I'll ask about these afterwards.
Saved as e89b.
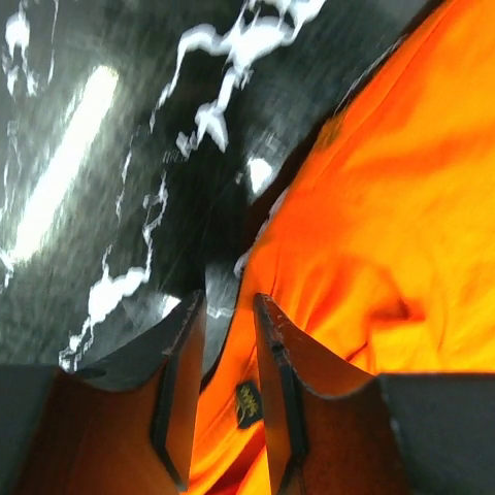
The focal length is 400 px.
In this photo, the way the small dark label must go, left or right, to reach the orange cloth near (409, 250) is right.
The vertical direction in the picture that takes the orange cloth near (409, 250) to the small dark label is down.
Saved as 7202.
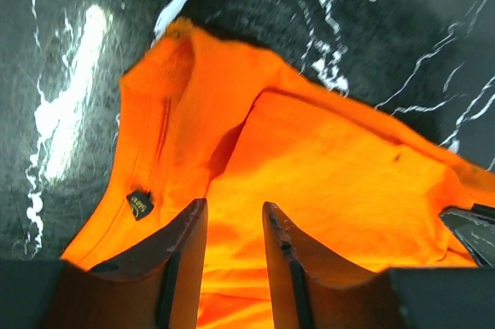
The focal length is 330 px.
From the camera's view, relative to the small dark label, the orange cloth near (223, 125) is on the right.
